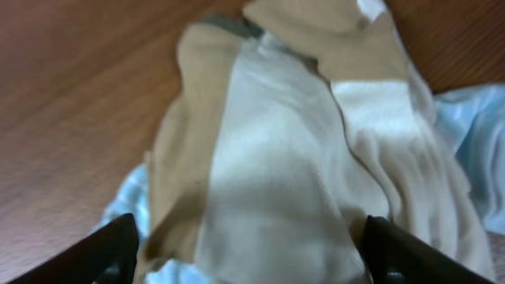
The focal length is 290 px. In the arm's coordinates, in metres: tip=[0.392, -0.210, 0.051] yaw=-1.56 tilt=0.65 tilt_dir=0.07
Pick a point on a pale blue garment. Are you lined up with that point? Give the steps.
Pale blue garment: pixel (489, 122)
Spot straight below the gripper: (258, 223)
Gap right in the picture: about 0.117 m
Gap up in the picture: about 0.046 m
Picture right, in the arm's axes = (cos(yaw), sin(yaw)) = (cos(-1.56), sin(-1.56)) = (0.011, -1.000)
Picture up, in the arm's axes = (-sin(yaw), cos(yaw)) = (1.000, 0.011)
Move = gap right * picture right + gap up * picture up = 0.117 * (0.011, -1.000) + 0.046 * (1.000, 0.011) = (0.047, -0.116) m
New position = tip + move = (0.392, -0.210) + (0.047, -0.116) = (0.439, -0.326) m
Distance to move = sqrt(0.047^2 + (-0.116)^2) = 0.125 m
Lined up (within 0.02 m)? 0.125 >= 0.02, so no
